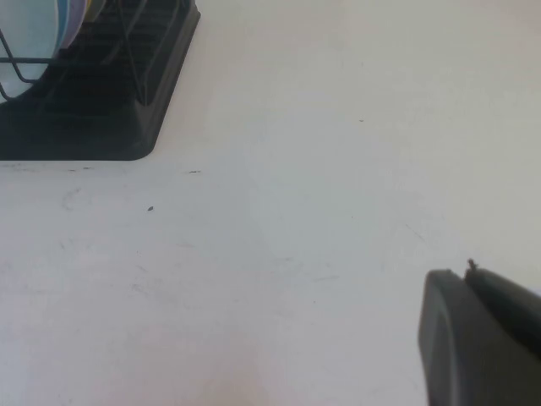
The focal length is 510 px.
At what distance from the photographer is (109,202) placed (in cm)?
35.3

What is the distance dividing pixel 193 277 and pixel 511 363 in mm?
237

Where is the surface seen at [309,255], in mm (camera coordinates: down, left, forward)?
(28, -28, 307)

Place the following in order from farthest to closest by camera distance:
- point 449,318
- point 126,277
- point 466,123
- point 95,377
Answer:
point 466,123 → point 126,277 → point 95,377 → point 449,318

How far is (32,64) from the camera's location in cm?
39.8

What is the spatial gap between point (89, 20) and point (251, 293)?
0.34 meters

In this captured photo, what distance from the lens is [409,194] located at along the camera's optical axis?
348mm

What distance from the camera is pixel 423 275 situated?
293 millimetres

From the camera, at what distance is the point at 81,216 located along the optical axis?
0.34m

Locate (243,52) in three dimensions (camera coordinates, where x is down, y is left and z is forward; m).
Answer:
(-0.164, 0.022, 0.536)

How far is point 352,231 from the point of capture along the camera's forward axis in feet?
1.06

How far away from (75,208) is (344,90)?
25.6 cm

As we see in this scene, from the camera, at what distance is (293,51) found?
533 mm

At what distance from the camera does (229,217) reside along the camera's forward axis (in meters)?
0.34

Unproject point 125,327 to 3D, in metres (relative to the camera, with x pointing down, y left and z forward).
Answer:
(0.063, 0.073, 0.272)

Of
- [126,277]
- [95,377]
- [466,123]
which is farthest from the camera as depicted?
[466,123]

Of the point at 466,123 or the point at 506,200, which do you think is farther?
the point at 466,123

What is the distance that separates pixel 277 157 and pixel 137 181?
0.345 ft

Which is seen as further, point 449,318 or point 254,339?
point 254,339

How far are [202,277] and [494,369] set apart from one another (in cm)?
23.5

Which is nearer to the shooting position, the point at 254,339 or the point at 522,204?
the point at 254,339

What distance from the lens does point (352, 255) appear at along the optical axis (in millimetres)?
306

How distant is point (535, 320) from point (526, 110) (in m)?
0.39
